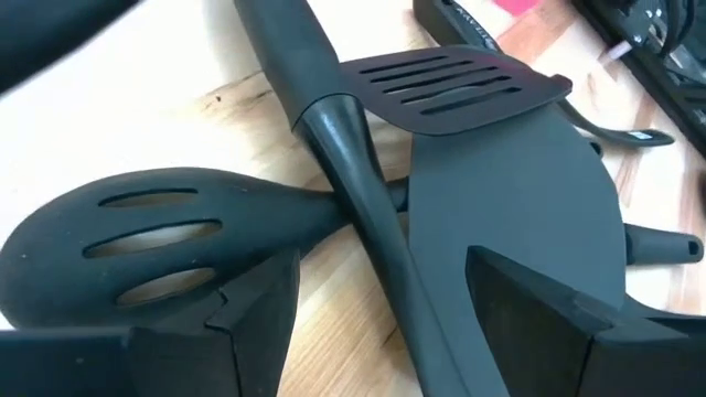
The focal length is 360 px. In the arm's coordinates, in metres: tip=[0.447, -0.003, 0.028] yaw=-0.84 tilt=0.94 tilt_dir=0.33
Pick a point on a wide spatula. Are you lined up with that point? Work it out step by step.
Wide spatula: at (519, 210)
Where the gripper would land if lowered vertically: (336, 290)
Error right in the image ≈ 0.064 m
Error up in the image ≈ 0.033 m
Image right, in the arm's axes = (cos(yaw), sin(yaw)) = (cos(-0.84), sin(-0.84)) = (0.667, -0.745)
Image up, in the arm's axes = (-sin(yaw), cos(yaw)) = (0.745, 0.667)
Move = error right × image right + error up × image up = 0.064 × (0.667, -0.745) + 0.033 × (0.745, 0.667) = (0.067, -0.026) m
New position = tip + move = (0.447, -0.003) + (0.067, -0.026) = (0.514, -0.029) m
Length of the move = √(0.067² + (-0.026)²) = 0.072 m
Lined up (within 0.02 m)? 0.072 ≥ 0.02, so no
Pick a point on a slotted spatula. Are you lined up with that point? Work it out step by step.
Slotted spatula: at (452, 89)
Where the gripper would land if lowered vertically: (336, 290)
Error right in the image ≈ 0.028 m
Error up in the image ≈ 0.077 m
Image right, in the arm's axes = (cos(yaw), sin(yaw)) = (cos(-0.84), sin(-0.84)) = (0.667, -0.745)
Image up, in the arm's axes = (-sin(yaw), cos(yaw)) = (0.745, 0.667)
Move = error right × image right + error up × image up = 0.028 × (0.667, -0.745) + 0.077 × (0.745, 0.667) = (0.076, 0.030) m
New position = tip + move = (0.447, -0.003) + (0.076, 0.030) = (0.523, 0.027) m
Length of the move = √(0.076² + 0.030²) = 0.082 m
Lined up (within 0.02 m)? 0.082 ≥ 0.02, so no
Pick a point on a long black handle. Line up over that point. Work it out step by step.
Long black handle: at (359, 199)
Where the gripper would land if lowered vertically: (336, 290)
Error right in the image ≈ -0.007 m, after correcting for the viewing angle (in raw pixels, the point is right of the landing spot)
Error up in the image ≈ 0.024 m
Image right, in the arm's axes = (cos(yaw), sin(yaw)) = (cos(-0.84), sin(-0.84)) = (0.667, -0.745)
Image up, in the arm's axes = (-sin(yaw), cos(yaw)) = (0.745, 0.667)
Move = error right × image right + error up × image up = -0.007 × (0.667, -0.745) + 0.024 × (0.745, 0.667) = (0.013, 0.021) m
New position = tip + move = (0.447, -0.003) + (0.013, 0.021) = (0.460, 0.018) m
Length of the move = √(0.013² + 0.021²) = 0.025 m
Lined up already (within 0.02 m)? 0.025 ≥ 0.02, so no
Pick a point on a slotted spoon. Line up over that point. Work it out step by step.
Slotted spoon: at (145, 231)
Where the gripper would land if lowered vertically: (336, 290)
Error right in the image ≈ -0.069 m
Error up in the image ≈ 0.007 m
Image right, in the arm's axes = (cos(yaw), sin(yaw)) = (cos(-0.84), sin(-0.84)) = (0.667, -0.745)
Image up, in the arm's axes = (-sin(yaw), cos(yaw)) = (0.745, 0.667)
Move = error right × image right + error up × image up = -0.069 × (0.667, -0.745) + 0.007 × (0.745, 0.667) = (-0.041, 0.056) m
New position = tip + move = (0.447, -0.003) + (-0.041, 0.056) = (0.406, 0.053) m
Length of the move = √((-0.041)² + 0.056²) = 0.069 m
Lined up already (within 0.02 m)? 0.069 ≥ 0.02, so no
